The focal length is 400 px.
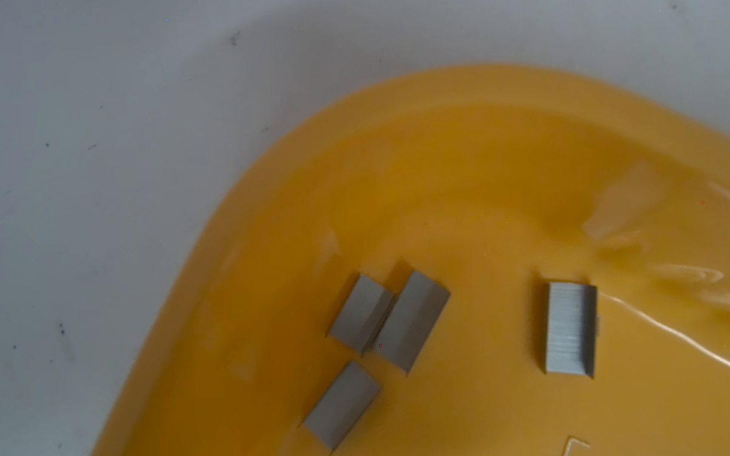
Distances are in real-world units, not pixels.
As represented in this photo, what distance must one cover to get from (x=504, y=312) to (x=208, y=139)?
0.110 metres

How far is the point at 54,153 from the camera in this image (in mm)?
157

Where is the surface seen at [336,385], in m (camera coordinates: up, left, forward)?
(-0.044, 0.008, 0.120)

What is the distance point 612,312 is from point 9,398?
0.681 ft

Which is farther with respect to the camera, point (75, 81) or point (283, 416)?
point (75, 81)

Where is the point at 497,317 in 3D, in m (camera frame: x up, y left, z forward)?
(-0.024, -0.039, 0.114)

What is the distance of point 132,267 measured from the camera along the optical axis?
14.5 centimetres

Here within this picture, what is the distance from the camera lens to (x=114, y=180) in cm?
15.0

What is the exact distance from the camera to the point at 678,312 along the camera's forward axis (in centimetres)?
10.1

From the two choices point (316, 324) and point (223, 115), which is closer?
point (316, 324)

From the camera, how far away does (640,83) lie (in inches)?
4.50

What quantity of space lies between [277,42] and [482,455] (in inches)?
5.41

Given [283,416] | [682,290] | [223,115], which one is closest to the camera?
[682,290]

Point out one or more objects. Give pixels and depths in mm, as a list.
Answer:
- staples [343, 411]: 120 mm

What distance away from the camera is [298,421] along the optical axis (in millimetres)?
123

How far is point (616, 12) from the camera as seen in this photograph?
0.117 m

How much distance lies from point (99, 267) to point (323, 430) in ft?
0.317

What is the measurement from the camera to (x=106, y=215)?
0.490 ft
